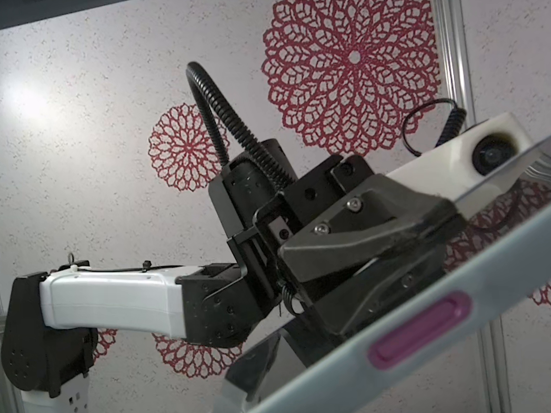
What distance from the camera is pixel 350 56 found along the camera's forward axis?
0.792 m

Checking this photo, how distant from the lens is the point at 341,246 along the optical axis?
0.537 feet

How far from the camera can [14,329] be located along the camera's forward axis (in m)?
0.347

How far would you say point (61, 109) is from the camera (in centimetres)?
69.9

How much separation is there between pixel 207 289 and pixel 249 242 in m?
0.052

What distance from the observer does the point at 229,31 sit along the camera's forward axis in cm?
75.5

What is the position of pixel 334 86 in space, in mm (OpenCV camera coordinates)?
(115, -230, 785)

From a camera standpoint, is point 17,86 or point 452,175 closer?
point 452,175

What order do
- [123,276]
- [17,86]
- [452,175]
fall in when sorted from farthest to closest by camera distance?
[17,86], [123,276], [452,175]

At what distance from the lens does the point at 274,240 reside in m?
0.215

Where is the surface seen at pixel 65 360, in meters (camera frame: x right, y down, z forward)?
(-0.248, 0.170, 0.370)

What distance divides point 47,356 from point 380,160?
690mm

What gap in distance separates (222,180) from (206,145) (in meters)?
0.477

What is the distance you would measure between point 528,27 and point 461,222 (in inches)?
26.37

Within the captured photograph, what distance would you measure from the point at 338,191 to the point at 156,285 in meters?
0.190

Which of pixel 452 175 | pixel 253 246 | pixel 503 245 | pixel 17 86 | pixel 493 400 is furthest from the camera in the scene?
pixel 493 400

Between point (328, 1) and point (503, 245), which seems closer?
point (503, 245)

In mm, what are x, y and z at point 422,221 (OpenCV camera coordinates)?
(52, 6, 139)

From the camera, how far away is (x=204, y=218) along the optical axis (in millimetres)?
739

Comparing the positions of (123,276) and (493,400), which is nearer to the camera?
(123,276)

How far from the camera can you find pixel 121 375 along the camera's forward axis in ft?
2.302

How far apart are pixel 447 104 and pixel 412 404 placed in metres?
0.601

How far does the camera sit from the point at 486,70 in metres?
0.747
